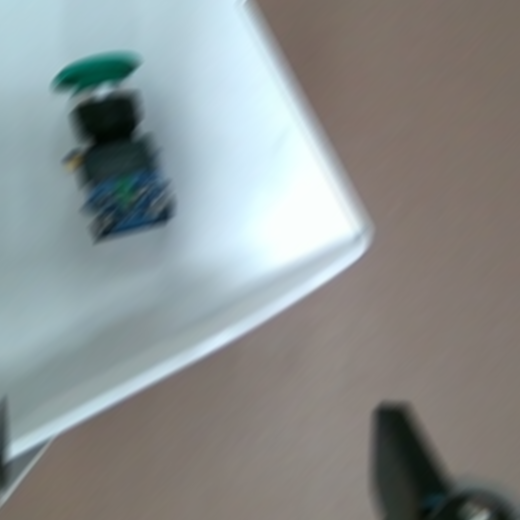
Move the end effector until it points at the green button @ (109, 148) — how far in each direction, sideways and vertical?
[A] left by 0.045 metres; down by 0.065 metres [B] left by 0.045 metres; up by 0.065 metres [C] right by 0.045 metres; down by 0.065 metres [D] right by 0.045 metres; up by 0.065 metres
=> B
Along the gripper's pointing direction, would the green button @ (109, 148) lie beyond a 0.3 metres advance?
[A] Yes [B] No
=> B
